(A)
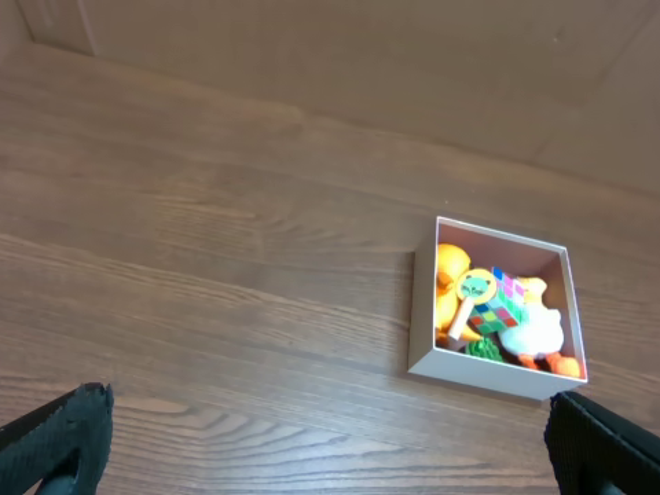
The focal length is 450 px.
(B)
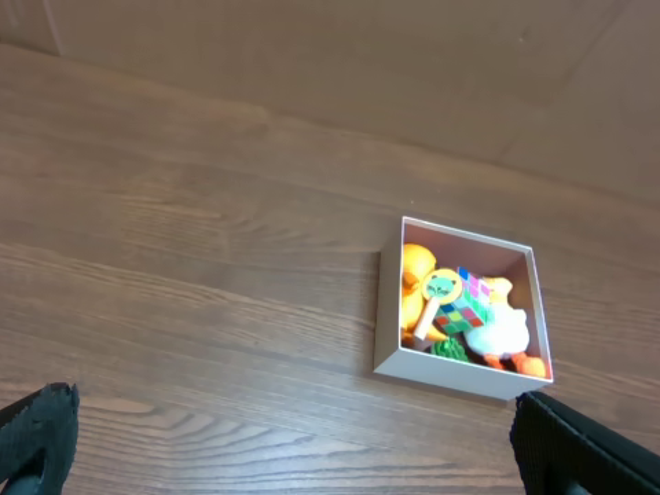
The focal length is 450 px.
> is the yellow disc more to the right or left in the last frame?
Right
